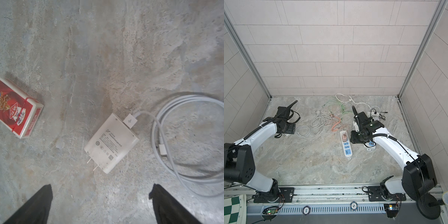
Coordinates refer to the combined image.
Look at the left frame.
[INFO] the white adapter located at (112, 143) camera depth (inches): 6.0
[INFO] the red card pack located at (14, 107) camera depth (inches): 7.4
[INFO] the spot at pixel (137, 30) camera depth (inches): 6.8
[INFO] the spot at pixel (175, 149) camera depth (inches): 6.4
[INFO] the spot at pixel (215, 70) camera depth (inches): 6.2
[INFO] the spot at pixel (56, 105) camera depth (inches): 7.6
